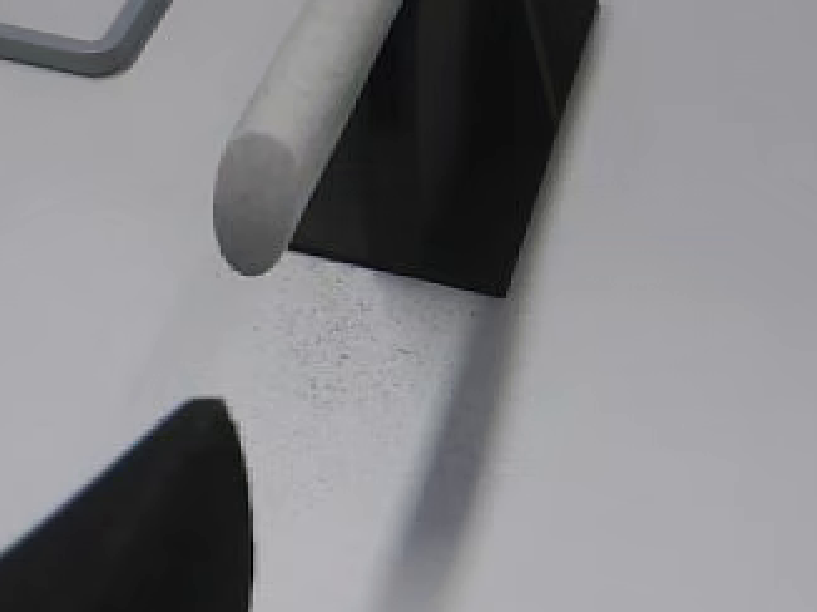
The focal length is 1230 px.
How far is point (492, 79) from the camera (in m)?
0.432
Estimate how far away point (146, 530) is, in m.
0.092
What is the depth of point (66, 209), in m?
0.419
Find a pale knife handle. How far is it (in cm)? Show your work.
Pixel: (281, 144)
Endpoints: (283, 41), (364, 81)
Apparent span = sqrt((364 - 283)^2 + (81 - 41)^2) = 90 px
Actual span: about 2.0 cm
Distance = focal length * actual span / apparent span = 1230 * 2.0 / 90 = 27.3 cm
